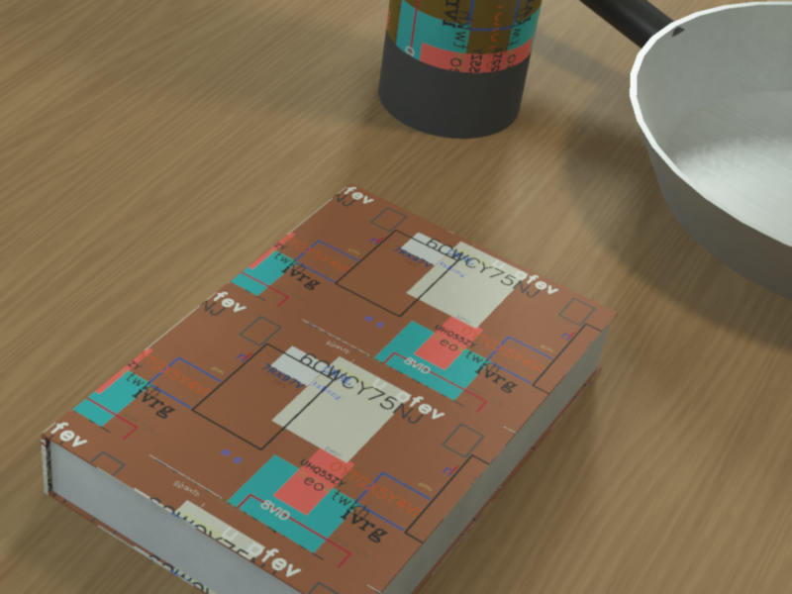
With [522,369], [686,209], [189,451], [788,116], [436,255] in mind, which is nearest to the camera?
[189,451]

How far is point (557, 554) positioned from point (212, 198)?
24.8 centimetres

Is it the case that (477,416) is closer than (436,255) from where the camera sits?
Yes

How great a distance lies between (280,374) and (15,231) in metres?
0.169

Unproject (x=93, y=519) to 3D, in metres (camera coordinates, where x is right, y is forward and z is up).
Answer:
(-0.111, 0.534, -0.081)

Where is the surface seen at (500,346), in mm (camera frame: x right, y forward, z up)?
(42, 584, -20)

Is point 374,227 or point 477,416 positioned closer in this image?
point 477,416

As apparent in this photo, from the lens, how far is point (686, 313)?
664 millimetres

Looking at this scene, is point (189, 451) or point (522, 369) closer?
point (189, 451)

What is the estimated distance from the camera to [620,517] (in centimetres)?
56.6

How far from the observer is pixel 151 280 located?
638mm

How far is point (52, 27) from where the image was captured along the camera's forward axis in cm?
78.3

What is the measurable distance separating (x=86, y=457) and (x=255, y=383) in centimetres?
7.2

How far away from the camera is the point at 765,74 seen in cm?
80.9

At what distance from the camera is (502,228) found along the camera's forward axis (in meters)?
0.696

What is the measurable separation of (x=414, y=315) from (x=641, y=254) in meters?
0.151

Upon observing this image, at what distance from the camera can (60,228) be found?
0.658m

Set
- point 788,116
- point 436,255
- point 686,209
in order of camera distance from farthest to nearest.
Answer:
1. point 788,116
2. point 686,209
3. point 436,255

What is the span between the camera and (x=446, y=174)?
723 millimetres

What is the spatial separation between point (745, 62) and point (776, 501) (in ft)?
1.009

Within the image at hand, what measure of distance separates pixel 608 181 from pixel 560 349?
0.568ft

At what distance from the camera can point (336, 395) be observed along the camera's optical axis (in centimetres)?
55.2

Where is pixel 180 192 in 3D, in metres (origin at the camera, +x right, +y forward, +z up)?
(-0.101, 0.688, 0.049)
